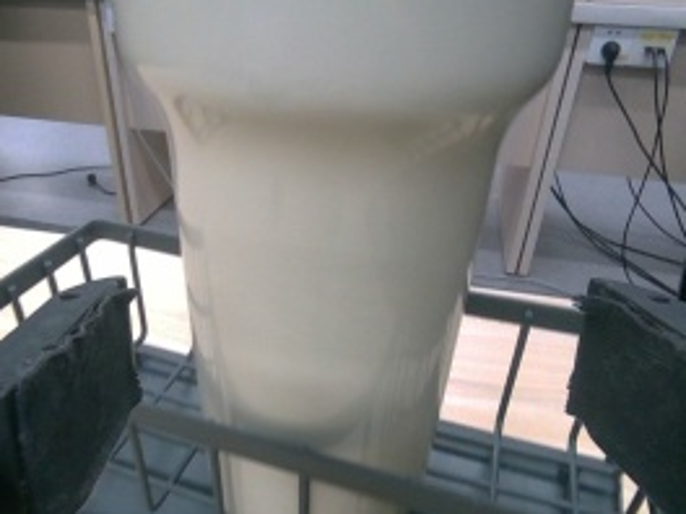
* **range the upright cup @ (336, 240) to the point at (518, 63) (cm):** 4.6
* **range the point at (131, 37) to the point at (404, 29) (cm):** 5.1
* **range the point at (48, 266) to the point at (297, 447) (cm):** 13.4
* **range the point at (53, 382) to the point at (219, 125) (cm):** 5.6
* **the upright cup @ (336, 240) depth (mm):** 114
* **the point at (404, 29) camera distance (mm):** 90
